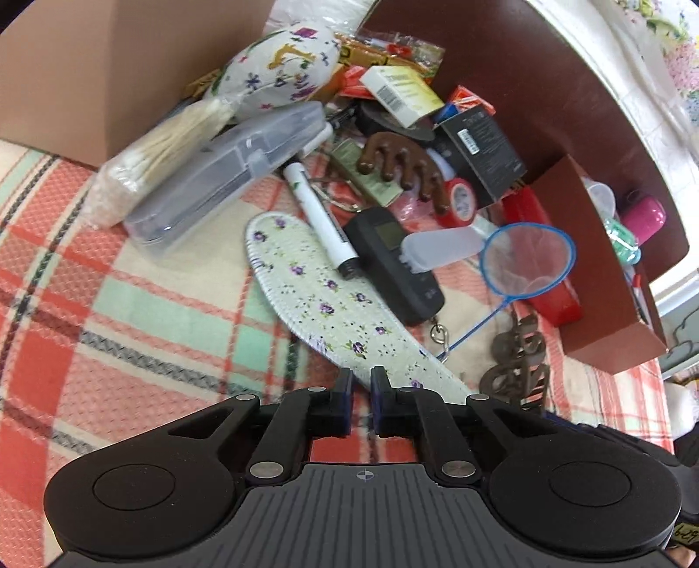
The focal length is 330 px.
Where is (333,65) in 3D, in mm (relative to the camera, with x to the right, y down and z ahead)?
(-22, -174, 199)

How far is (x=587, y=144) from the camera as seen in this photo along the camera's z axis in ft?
1.257

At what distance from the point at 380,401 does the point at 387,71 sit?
0.963 feet

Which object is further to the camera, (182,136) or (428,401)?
(182,136)

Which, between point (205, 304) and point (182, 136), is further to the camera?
point (205, 304)

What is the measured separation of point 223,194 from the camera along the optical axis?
6.35 inches

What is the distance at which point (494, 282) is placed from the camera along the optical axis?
0.953 feet

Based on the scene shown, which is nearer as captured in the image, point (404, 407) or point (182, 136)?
point (404, 407)

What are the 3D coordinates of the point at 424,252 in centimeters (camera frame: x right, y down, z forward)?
(4.3, -3.1, 22.1)

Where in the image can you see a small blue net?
[529, 258]

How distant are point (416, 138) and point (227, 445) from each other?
27.7cm

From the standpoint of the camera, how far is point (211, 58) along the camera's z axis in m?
0.194

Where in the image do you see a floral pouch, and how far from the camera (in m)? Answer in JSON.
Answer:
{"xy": [280, 70], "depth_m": 0.151}

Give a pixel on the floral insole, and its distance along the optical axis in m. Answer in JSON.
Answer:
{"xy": [315, 297], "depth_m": 0.190}

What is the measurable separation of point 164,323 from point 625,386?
629mm

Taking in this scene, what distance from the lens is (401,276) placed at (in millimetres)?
210

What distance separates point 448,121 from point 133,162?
295 mm

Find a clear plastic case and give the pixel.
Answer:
(227, 171)

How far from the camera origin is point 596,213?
1.068 ft

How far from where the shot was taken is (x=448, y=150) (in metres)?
0.306

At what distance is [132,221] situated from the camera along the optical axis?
0.126m

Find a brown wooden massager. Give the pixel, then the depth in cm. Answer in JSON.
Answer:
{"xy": [406, 165], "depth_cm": 24.9}

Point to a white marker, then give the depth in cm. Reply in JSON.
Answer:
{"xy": [319, 219], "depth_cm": 21.1}
